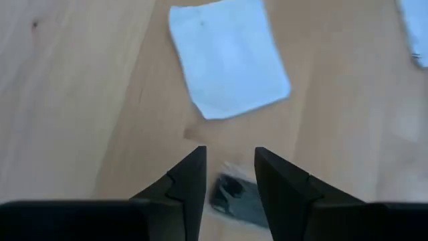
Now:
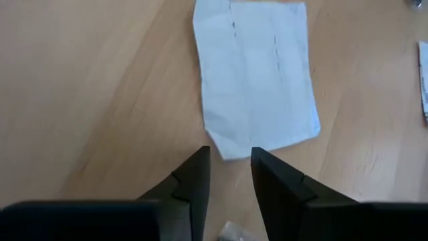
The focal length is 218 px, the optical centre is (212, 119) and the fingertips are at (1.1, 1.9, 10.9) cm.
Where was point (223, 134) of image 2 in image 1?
[207, 104]
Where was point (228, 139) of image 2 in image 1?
[211, 107]
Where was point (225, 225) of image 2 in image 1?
[224, 162]
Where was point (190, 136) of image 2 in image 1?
[183, 109]
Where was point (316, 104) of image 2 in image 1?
[285, 69]
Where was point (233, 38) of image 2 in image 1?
[205, 33]
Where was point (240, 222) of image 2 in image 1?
[235, 161]
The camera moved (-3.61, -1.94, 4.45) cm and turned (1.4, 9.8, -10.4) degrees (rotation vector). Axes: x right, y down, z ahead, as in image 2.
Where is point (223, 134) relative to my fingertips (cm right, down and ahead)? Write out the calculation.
Match in image 1: (207, 104)
Lens distortion: small
Corrected for the turn = (207, 104) rotated by (-1.4, -9.8, 10.4) degrees = (172, 105)
Disparity in x = 172 - 223 = -51 px
Pixels from centre = 172 - 212 = -40 px
Depth = (focal length · move right - pixels from centre · move ahead) / disparity = (218 · (-3.61) - (-40) · 4.45) / (-51) = (-786.98 - (-178)) / (-51) = -608.98 / (-51) = 11.9 cm
Right of the camera = (x - centre x) · depth / focal length = (223 - 212) · 11.9 / 218 = 0.6 cm
Down from the camera = (y - centre y) · depth / focal length = (134 - 119) · 11.9 / 218 = 0.8 cm
Offset = (right, down, depth) - fingertips = (0.6, 0.8, 11.9) - (1.1, 1.9, 10.9) = (-0.5, -1.1, 1.0) cm
Between the fingers? maybe
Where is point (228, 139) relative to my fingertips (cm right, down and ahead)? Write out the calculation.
Match in image 1: (211, 107)
Lens distortion: small
Corrected for the turn = (211, 107) rotated by (-1.4, -9.8, 10.4) degrees = (175, 109)
Disparity in x = 175 - 228 = -53 px
Pixels from centre = 175 - 212 = -37 px
Depth = (focal length · move right - pixels from centre · move ahead) / disparity = (218 · (-3.61) - (-37) · 4.45) / (-53) = (-786.98 - (-164.65)) / (-53) = -622.33 / (-53) = 11.7 cm
Right of the camera = (x - centre x) · depth / focal length = (228 - 212) · 11.7 / 218 = 0.9 cm
Down from the camera = (y - centre y) · depth / focal length = (139 - 119) · 11.7 / 218 = 1.1 cm
Offset = (right, down, depth) - fingertips = (0.9, 1.1, 11.7) - (1.1, 1.9, 10.9) = (-0.2, -0.8, 0.8) cm
Between the fingers? maybe
